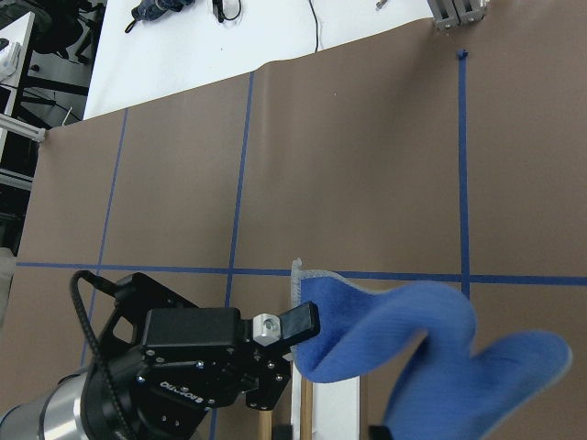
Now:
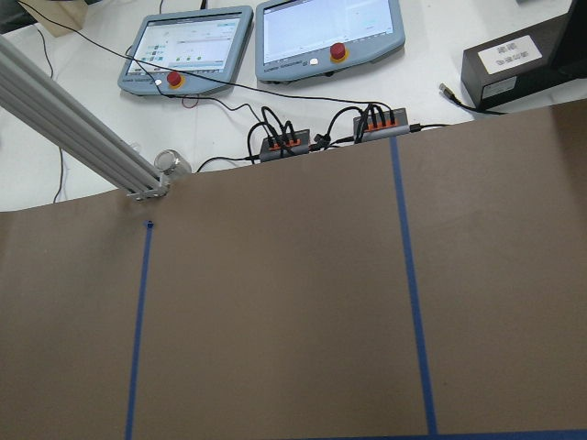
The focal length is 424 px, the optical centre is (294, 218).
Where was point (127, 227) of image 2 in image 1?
[432, 60]
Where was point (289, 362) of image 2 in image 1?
out of view
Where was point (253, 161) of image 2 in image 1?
out of view
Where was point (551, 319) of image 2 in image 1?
out of view
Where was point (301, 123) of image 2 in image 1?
out of view
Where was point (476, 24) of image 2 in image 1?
out of view
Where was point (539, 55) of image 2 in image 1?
out of view
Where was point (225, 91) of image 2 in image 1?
out of view
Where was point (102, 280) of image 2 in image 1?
[408, 117]
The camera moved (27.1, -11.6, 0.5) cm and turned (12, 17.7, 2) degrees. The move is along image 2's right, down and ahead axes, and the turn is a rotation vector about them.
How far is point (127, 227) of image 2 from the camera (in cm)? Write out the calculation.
Same point in image 1: (432, 60)
Lens distortion: small
With the camera's turn undone = (432, 60) rotated by (-12, -17.7, -2) degrees = (289, 158)
Disparity in x = 289 - 127 = 162 px
Pixels from centre = 289 - 294 = -5 px
Depth = (focal length * move right - pixels from centre * move ahead) / disparity = (424 * 27.1 - (-5) * 0.5) / 162 = (11490.4 - (-2.5)) / 162 = 11492.9 / 162 = 70.9 cm
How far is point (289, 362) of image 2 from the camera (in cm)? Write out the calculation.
Same point in image 1: out of view, so can't triangulate
Depth by eye ≈ 54.6 cm
